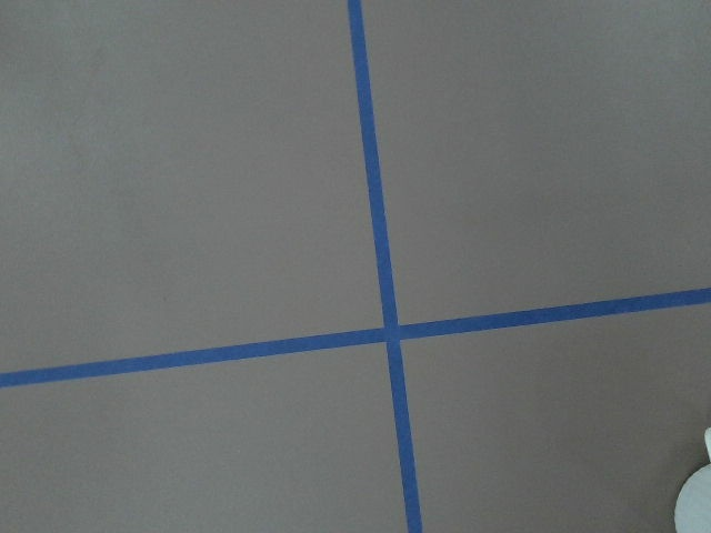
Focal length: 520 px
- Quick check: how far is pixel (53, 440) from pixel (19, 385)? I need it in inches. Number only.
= 1.8
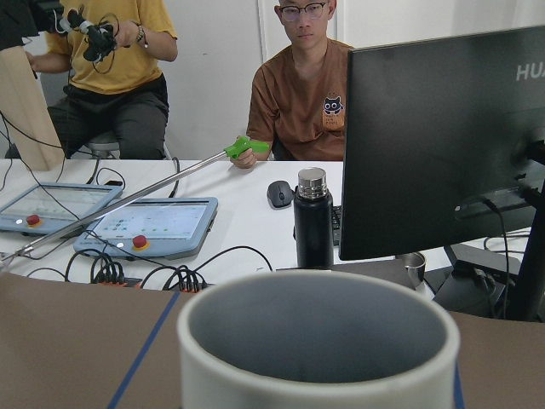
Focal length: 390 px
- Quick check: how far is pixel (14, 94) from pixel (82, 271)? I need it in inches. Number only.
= 28.4
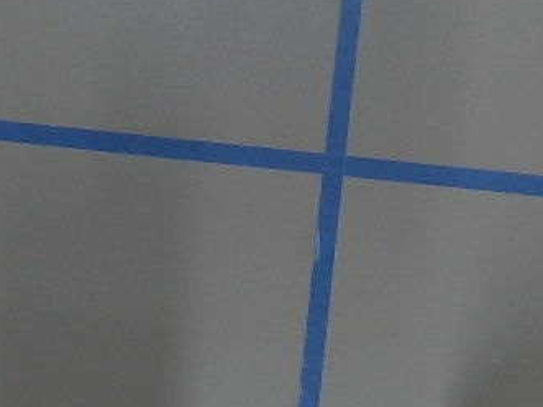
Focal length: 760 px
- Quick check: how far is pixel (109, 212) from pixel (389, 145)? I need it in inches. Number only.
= 5.5
